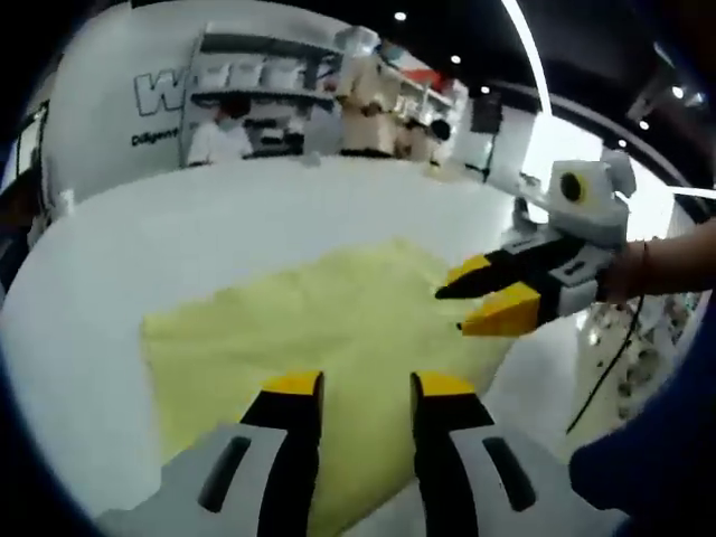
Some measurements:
### Give me the depth of the white counter at x=223, y=235. [centimetres]
Roughly 30.4 cm.

### Give me the depth of the garment at x=324, y=336. [centimetres]
Roughly 18.9 cm.

### Give me the depth of the point at x=388, y=280. [centimetres]
Roughly 27.4 cm.

### Give me the depth of the point at x=279, y=237. [centimetres]
Roughly 32.2 cm.

### Give me the depth of the point at x=430, y=272. [centimetres]
Roughly 29.9 cm.

### Give me the depth of the point at x=486, y=189. [centimetres]
Roughly 120.6 cm.

